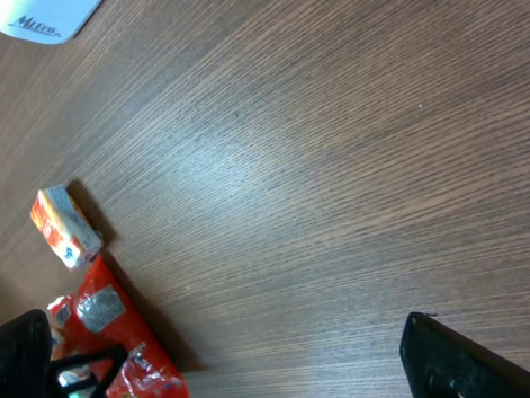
**Question:** width of the small orange carton at (57, 218)?
**Answer:** 4.5 cm.

**Question:** I'd like the real length of the small orange carton at (57, 218), please.
**Answer:** 7.9 cm.

